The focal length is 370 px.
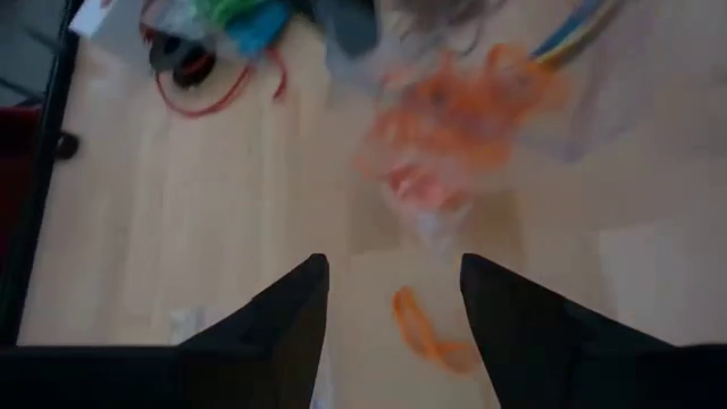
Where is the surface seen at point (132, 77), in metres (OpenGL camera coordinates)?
(-0.305, 0.169, -0.474)

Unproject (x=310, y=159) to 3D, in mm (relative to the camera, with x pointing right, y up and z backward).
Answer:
(-50, 43, -333)

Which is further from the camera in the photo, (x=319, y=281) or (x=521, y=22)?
(x=521, y=22)

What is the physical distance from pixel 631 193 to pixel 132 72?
561 millimetres

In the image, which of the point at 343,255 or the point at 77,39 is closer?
the point at 343,255

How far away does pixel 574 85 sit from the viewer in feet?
0.868

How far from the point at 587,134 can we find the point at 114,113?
20.87 inches

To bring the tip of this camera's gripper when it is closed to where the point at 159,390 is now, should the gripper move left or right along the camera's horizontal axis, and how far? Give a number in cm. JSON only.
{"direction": "left", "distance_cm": 3.0}

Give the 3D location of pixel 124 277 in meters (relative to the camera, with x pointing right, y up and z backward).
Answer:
(-0.254, -0.074, -0.383)

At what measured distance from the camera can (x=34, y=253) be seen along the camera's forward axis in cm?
45.6

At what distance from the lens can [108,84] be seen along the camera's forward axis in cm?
49.2

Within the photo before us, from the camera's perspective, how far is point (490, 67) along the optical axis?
0.958 ft

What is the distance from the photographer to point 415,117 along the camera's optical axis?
12.03 inches

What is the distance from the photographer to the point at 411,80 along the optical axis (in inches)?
12.44

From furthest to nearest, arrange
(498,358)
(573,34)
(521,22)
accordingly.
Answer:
(521,22) > (573,34) > (498,358)

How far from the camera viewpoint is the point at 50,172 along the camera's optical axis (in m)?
0.489

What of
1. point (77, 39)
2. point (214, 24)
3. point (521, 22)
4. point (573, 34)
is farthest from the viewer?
point (77, 39)

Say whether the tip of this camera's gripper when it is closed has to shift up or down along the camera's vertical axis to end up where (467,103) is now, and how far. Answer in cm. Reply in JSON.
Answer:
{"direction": "up", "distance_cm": 10.1}

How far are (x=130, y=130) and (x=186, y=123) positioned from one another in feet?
0.315

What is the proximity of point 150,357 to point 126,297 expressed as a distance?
0.414 meters

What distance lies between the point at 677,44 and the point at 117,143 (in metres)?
0.557

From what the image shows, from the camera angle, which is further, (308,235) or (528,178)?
(308,235)

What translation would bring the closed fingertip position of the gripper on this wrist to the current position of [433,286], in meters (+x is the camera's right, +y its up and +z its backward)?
(0.038, -0.038, -0.154)

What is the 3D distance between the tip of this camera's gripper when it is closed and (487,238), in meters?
0.167

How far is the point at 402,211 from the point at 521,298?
8.31 inches

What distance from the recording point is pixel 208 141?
1.277ft

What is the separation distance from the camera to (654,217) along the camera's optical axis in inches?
8.87
